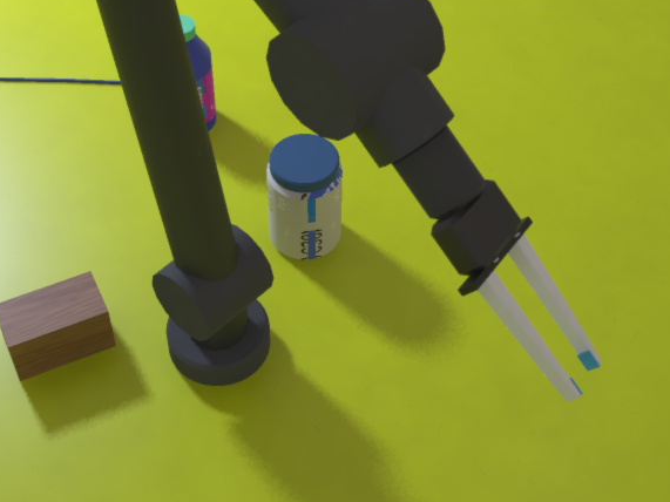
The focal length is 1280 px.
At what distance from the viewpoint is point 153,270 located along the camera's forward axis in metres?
1.382

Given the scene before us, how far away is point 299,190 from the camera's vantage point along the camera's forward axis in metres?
1.300

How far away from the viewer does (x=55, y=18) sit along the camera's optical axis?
162.7 cm

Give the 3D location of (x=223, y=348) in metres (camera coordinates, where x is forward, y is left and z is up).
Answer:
(1.278, 0.111, -0.098)

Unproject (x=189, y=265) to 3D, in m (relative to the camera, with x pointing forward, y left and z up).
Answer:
(1.181, 0.134, -0.014)

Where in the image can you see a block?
[55, 325]

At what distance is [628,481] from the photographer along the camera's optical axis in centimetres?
123.4

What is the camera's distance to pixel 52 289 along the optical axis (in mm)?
1289

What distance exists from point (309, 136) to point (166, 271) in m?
0.232

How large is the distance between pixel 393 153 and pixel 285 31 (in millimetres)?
104

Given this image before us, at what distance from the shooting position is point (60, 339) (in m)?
1.272

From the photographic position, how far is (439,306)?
53.43 inches

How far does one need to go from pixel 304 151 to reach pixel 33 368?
13.86 inches

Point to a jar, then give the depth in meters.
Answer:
(304, 196), 1.306 meters

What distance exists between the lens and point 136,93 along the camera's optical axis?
1.041 meters
